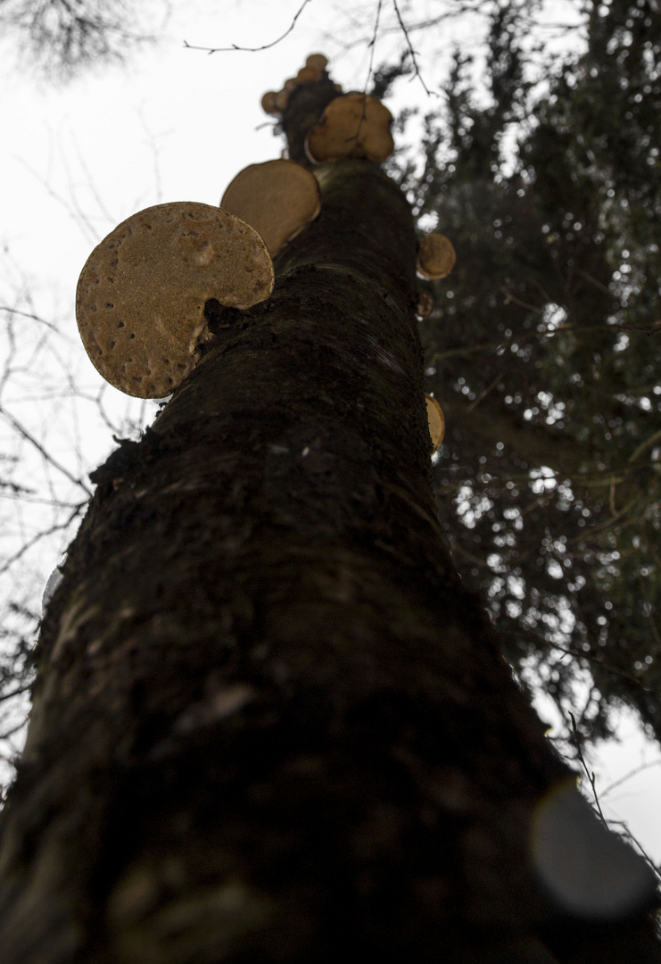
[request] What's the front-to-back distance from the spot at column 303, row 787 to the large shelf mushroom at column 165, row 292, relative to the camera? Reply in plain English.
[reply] Measured from the camera, the large shelf mushroom at column 165, row 292 sits behind the spot at column 303, row 787 by 0.274 metres.
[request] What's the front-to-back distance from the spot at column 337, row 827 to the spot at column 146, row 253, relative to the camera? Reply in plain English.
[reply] Measured from the camera, the spot at column 146, row 253 sits behind the spot at column 337, row 827 by 0.273 metres.
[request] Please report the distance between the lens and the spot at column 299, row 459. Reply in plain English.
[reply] From the viewpoint of this photo, the spot at column 299, row 459 is 0.349 metres away.
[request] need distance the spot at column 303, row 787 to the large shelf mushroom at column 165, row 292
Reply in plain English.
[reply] From the spot at column 303, row 787 to the large shelf mushroom at column 165, row 292 it is 0.377 metres.
